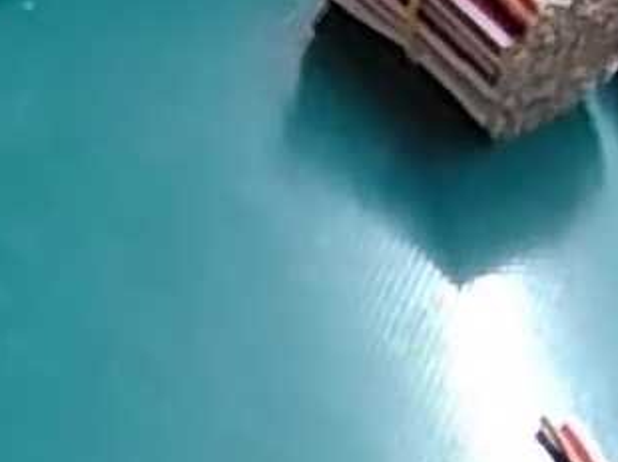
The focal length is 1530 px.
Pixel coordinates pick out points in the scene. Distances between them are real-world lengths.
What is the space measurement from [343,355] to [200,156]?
0.052 meters

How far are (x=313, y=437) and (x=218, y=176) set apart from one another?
2.30 inches

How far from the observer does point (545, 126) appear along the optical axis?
0.296m

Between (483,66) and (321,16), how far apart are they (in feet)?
0.157

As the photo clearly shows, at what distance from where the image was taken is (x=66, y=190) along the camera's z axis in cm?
28.0

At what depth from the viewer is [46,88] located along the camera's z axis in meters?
0.297

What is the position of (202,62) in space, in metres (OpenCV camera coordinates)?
(-0.021, -0.034, 0.304)

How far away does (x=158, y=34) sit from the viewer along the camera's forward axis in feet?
1.006

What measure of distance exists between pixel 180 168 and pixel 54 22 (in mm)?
46

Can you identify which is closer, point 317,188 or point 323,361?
point 323,361

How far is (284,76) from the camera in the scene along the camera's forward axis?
0.303 meters

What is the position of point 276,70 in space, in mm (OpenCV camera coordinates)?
(-7, -32, 303)

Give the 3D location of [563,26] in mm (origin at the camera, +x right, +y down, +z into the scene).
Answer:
(44, -35, 265)

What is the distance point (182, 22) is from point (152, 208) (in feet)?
0.161

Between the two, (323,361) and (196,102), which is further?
(196,102)

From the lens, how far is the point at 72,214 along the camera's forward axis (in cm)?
27.6

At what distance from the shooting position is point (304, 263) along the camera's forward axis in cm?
27.5

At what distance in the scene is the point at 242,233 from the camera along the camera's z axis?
0.277 metres

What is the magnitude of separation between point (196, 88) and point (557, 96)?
0.069 metres

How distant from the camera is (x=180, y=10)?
0.311 m
